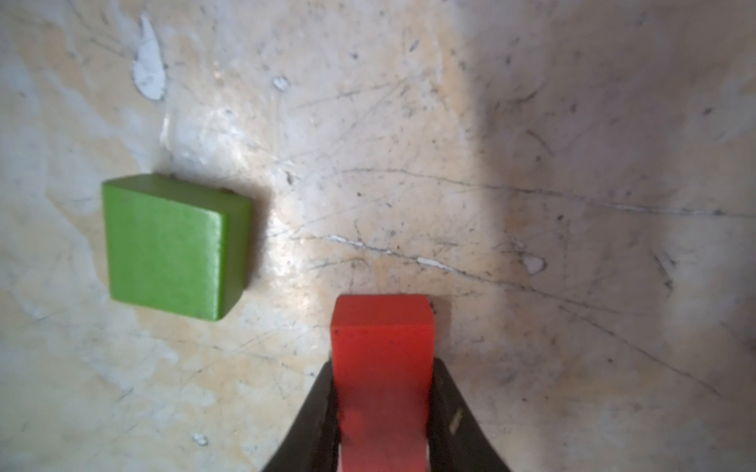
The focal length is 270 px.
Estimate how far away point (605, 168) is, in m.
0.078
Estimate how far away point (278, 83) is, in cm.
7.0
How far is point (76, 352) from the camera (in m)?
0.094
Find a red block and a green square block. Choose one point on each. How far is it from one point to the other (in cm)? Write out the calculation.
Red block: at (383, 327), depth ≈ 7.7 cm
Green square block: at (172, 245), depth ≈ 6.7 cm
Gap across the image ≈ 5.8 cm
Depth gap = 7.7 − 6.7 = 1.0 cm
Straight-line distance = √(gap across the image² + depth gap²) = √(5.8² + 1.0²) = 5.9 cm
